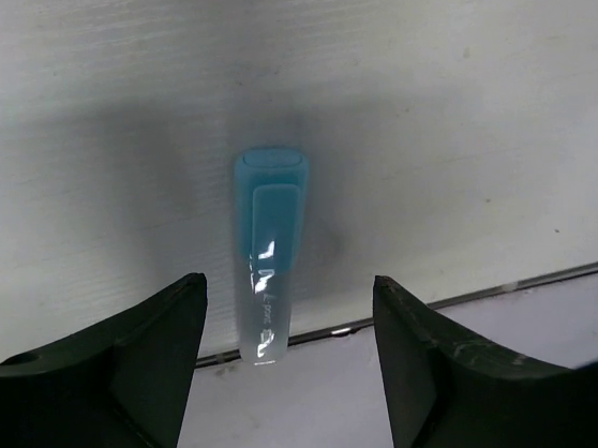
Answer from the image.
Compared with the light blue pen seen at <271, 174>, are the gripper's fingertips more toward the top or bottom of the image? bottom
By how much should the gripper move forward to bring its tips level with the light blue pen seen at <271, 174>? 1.5 cm
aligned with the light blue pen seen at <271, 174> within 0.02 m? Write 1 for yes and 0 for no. 0
